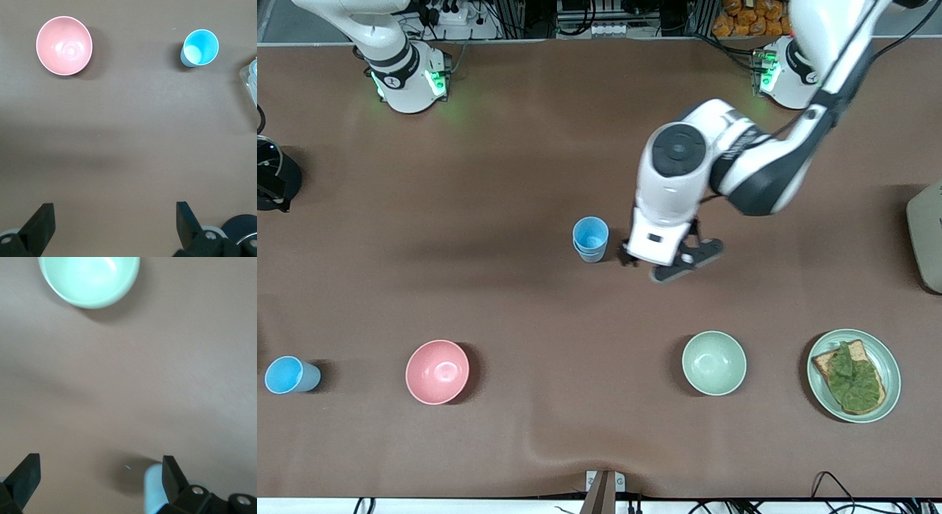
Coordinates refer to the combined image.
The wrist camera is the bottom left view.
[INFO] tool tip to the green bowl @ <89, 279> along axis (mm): 180
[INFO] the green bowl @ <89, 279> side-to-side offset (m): left by 0.030
